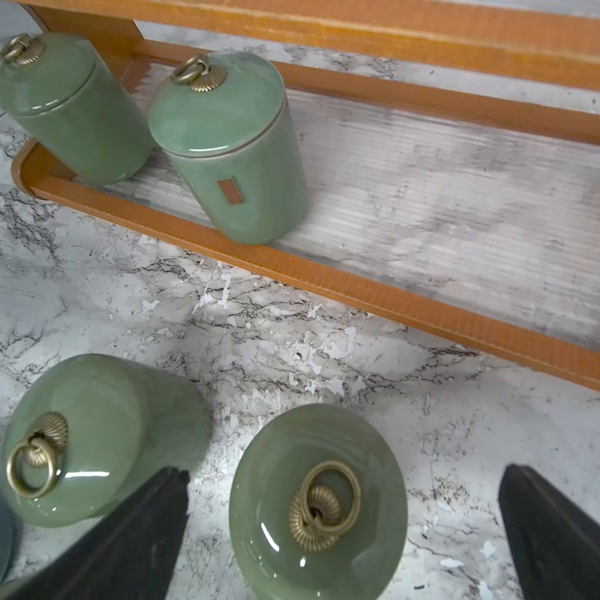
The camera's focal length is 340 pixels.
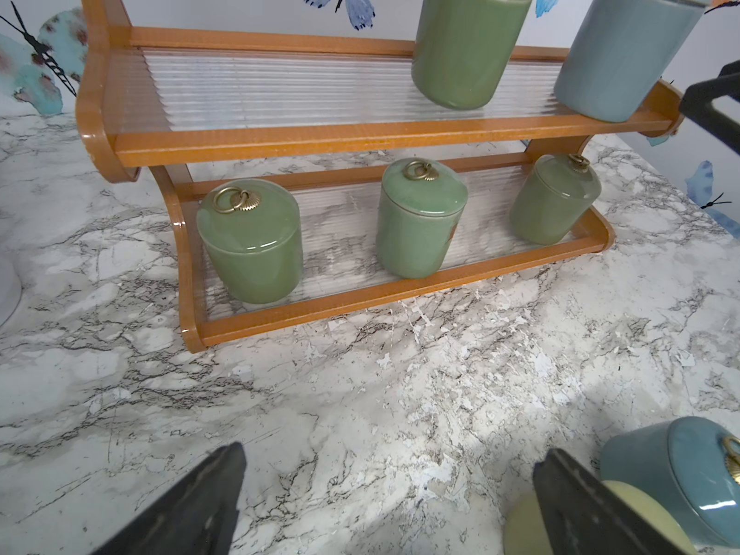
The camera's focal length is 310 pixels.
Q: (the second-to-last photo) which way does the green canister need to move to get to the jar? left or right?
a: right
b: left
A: a
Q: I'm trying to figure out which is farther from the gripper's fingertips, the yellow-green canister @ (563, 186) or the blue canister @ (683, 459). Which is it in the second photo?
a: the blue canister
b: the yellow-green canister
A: b
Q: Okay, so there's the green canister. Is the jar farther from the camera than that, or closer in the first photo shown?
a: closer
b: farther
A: a
